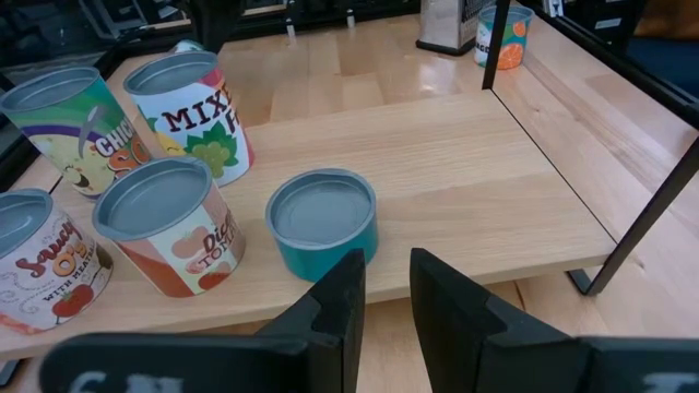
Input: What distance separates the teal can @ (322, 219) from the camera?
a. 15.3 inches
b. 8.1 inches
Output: b. 8.1 inches
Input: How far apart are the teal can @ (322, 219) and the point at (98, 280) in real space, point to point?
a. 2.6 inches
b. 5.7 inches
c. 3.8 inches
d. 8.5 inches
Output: b. 5.7 inches
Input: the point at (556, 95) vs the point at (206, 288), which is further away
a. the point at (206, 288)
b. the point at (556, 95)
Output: b. the point at (556, 95)
